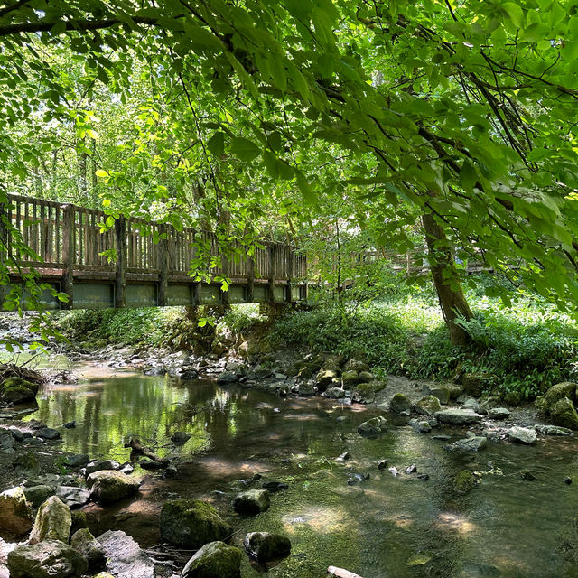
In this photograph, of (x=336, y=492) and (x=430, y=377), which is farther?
(x=430, y=377)

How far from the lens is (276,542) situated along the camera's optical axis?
14.2 feet

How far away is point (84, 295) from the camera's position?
9.52m

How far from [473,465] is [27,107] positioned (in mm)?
7738

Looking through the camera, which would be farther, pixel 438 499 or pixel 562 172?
pixel 438 499

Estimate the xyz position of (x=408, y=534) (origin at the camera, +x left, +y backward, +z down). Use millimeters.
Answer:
(-1327, -4734, 2718)

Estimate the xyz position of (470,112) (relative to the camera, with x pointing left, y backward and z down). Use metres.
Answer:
(-0.57, -1.34, -0.56)

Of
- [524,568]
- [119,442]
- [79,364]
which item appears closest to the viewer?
[524,568]

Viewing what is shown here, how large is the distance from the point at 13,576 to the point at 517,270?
4.33 metres

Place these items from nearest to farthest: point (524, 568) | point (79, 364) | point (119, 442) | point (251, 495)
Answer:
point (524, 568) < point (251, 495) < point (119, 442) < point (79, 364)

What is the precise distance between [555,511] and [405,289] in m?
11.6

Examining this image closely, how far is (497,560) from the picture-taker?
4.27m

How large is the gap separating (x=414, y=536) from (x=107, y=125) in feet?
63.0

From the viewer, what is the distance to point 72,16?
8.02 ft

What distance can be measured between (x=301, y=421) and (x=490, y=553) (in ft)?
17.8

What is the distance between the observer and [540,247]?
4.72ft

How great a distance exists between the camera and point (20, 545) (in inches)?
148

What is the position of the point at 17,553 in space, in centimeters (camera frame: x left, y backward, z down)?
(226, -355, 220)

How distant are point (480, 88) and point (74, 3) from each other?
91.2 inches

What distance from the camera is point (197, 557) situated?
13.0ft

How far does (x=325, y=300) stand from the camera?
48.6 ft

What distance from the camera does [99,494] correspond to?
546 centimetres

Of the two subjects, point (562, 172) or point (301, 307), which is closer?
point (562, 172)
